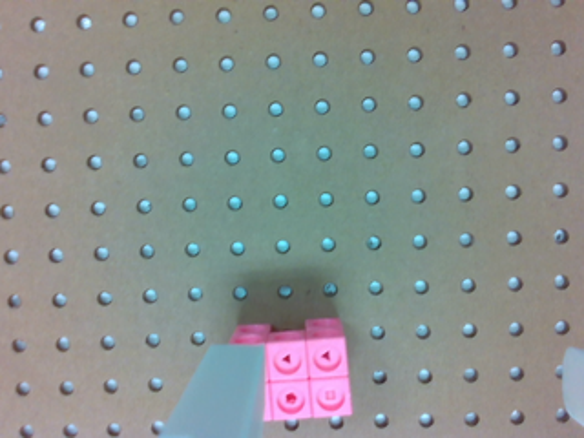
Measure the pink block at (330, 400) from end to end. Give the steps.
Actual size ≈ 1.8 cm
Opposite edges: (329, 378), (332, 415)
Size in pixels = √((332 - 329)² + (415 - 378)²) = 37 px
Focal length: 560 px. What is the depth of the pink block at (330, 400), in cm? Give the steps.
Distance = focal length × actual size / size in pixels = 560 × 1.8 / 37 = 27.2 cm
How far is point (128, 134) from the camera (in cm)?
30.5
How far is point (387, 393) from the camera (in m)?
0.313
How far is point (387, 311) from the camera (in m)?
0.310
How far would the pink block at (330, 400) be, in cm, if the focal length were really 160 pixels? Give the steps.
Distance = focal length × actual size / size in pixels = 160 × 1.8 / 37 = 7.8 cm
